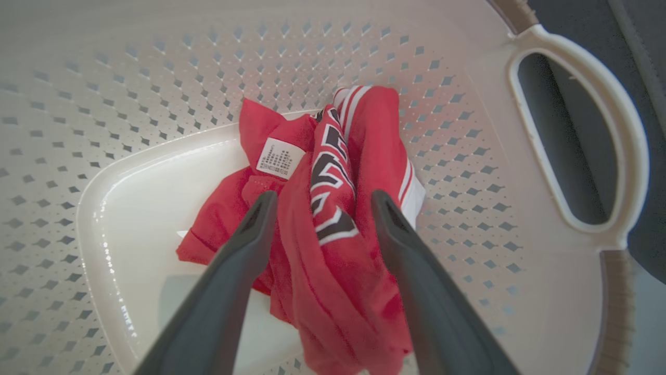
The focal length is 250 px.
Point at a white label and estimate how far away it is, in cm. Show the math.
Pixel: (279, 159)
Edges: (275, 175), (286, 142)
Size in pixels = sqrt((286 - 275)**2 + (175 - 142)**2) = 35 px
Actual size ~ 2.5 cm
Distance = focal length * actual size / size in pixels = 250 * 2.5 / 35 = 17.9 cm
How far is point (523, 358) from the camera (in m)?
0.12
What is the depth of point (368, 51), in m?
0.17
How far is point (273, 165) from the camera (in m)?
0.18
